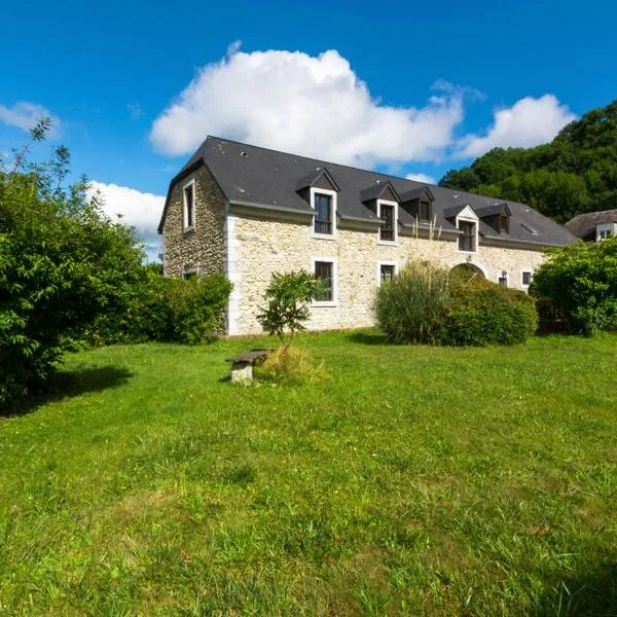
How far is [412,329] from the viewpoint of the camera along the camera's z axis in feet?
35.0

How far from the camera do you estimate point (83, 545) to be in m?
2.28

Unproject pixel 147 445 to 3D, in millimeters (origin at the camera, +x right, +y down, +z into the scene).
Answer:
(-1395, 1190, 3635)

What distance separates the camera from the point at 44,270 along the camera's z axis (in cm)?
456

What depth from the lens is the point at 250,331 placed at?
13.2 metres

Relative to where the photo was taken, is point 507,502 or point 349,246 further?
point 349,246

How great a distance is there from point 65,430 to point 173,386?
1833 millimetres

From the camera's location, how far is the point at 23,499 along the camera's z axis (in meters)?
2.79

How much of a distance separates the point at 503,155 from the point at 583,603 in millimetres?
55176

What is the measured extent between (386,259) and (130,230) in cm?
1241

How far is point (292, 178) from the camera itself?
15922mm

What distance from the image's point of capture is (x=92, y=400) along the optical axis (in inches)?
211

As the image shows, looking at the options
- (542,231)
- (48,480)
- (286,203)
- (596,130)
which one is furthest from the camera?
(596,130)

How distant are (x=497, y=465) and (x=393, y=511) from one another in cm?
108

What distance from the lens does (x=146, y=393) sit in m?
5.60

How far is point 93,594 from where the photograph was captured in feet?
6.29

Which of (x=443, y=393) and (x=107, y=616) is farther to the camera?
(x=443, y=393)

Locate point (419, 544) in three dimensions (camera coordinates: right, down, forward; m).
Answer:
(0.57, 1.22, 2.18)

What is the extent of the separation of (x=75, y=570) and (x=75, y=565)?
4 cm

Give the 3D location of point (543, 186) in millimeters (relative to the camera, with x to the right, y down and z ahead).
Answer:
(21711, -11259, 38750)

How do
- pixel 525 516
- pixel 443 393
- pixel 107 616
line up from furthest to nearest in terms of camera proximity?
pixel 443 393 → pixel 525 516 → pixel 107 616

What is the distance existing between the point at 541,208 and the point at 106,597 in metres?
44.3
